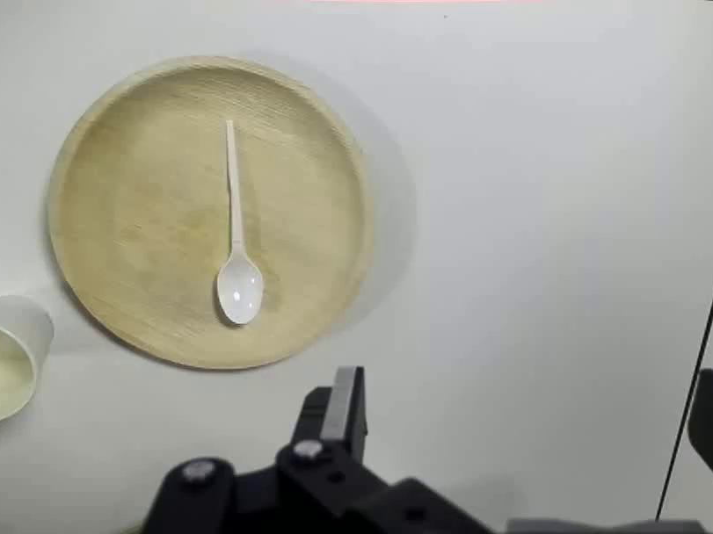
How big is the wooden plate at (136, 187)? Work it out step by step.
Physical span: about 24.2 cm
Opposite edges: (47, 212), (371, 212)
Apparent span = 371 - 47 = 324 px
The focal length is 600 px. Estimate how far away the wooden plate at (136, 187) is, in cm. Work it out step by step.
Depth = focal length * physical span / apparent span = 600 * 24.2 / 324 = 44.8 cm
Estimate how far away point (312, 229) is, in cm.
51.7
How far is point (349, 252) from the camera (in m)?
0.52
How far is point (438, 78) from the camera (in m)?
0.51
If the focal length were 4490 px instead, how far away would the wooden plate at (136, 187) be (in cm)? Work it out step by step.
Depth = focal length * physical span / apparent span = 4490 * 24.2 / 324 = 335.4 cm
